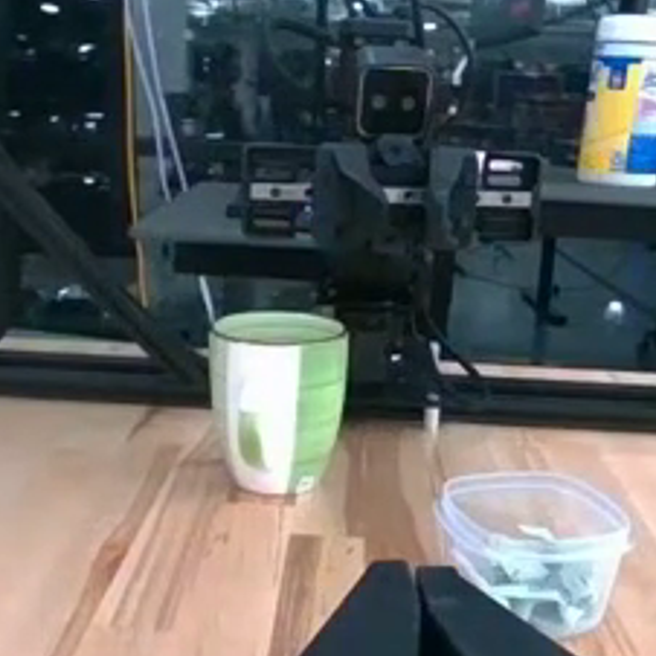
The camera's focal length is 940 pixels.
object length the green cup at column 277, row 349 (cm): 11.8
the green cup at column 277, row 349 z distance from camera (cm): 55.4
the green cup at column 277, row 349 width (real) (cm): 8.1
